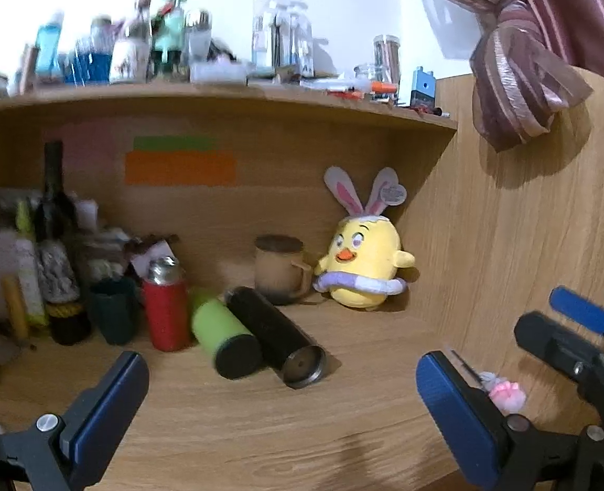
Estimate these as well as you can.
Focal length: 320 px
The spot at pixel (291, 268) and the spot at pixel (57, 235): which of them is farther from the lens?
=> The spot at pixel (291, 268).
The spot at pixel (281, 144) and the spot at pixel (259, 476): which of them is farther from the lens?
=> The spot at pixel (281, 144).
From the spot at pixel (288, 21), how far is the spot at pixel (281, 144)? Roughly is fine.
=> Around 25 cm.
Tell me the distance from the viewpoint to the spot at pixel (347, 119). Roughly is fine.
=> Around 53 cm.
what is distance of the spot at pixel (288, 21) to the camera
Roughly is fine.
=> Around 49 cm.
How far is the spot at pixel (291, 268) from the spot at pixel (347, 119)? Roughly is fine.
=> Around 28 cm.
